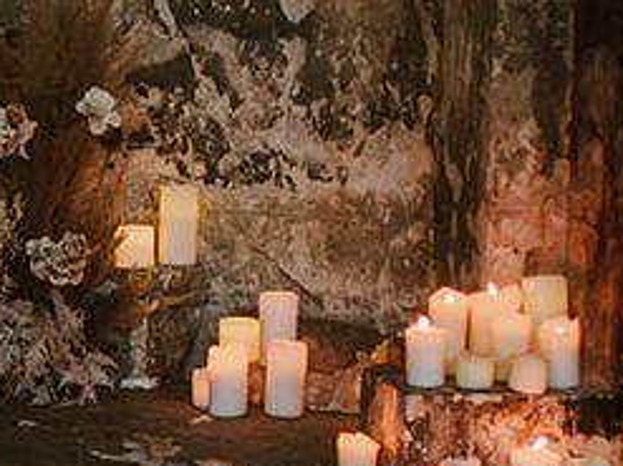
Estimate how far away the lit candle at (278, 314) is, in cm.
748.4
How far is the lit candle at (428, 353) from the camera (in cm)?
643.0
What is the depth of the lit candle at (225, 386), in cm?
729.7
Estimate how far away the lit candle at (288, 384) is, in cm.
729.3
